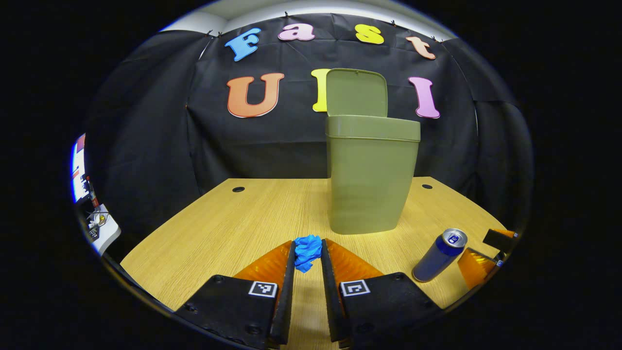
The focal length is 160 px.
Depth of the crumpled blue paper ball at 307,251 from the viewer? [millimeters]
126 mm
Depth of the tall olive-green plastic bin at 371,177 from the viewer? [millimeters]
266 mm
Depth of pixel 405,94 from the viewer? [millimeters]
560 mm
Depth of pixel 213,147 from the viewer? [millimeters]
641 mm
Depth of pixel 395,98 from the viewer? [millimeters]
576 mm
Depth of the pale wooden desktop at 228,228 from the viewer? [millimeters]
348 mm
